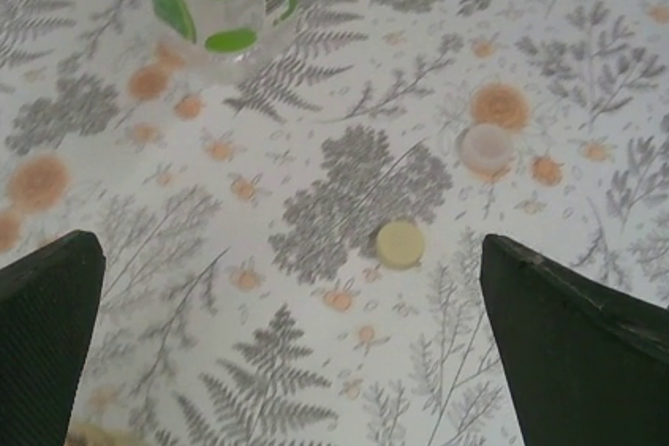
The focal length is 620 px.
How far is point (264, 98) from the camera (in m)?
0.449
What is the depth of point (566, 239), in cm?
39.0
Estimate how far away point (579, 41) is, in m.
0.459
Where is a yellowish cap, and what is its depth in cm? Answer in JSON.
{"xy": [400, 244], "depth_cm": 38.5}
